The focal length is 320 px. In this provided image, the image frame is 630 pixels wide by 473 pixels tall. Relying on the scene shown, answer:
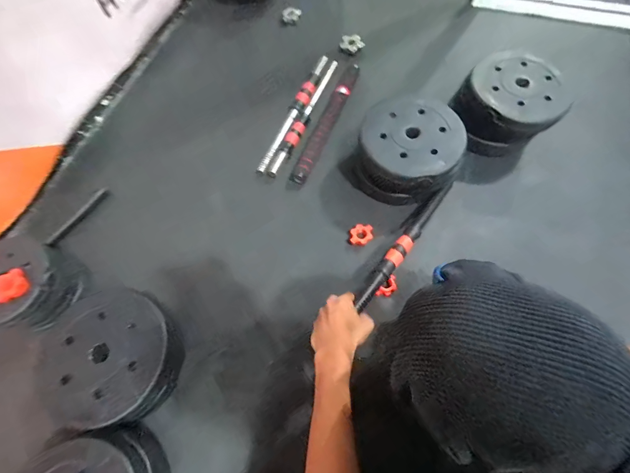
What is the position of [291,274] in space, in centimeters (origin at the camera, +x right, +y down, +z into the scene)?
(-6.5, 10.3, 85.8)

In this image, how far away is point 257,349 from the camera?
698mm

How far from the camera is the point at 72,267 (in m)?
0.626

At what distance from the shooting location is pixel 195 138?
821 millimetres

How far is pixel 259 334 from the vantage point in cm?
72.7

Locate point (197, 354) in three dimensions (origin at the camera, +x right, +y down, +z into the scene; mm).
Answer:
(-235, 236, 624)

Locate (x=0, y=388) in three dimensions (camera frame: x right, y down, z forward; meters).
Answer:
(-0.794, 0.382, 0.775)

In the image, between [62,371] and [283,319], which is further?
[283,319]

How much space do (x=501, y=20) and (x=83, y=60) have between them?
125.1cm

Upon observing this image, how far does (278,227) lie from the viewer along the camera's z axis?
2.812ft

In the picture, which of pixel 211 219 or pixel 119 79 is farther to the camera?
pixel 119 79

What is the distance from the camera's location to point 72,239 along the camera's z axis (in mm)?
649

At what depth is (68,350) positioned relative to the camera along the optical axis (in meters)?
0.515

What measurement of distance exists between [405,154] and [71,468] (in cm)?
75.8

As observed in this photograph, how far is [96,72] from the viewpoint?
2.721ft

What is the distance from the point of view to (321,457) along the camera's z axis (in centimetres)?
35.1

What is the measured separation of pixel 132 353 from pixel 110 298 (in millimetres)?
106

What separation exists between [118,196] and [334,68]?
65.6cm

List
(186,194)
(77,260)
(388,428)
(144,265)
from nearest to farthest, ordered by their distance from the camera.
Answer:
(388,428) → (77,260) → (144,265) → (186,194)

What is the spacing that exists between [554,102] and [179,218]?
2.916ft

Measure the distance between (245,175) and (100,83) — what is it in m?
0.471

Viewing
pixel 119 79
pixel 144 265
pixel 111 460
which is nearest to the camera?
pixel 111 460

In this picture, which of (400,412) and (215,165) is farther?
(215,165)
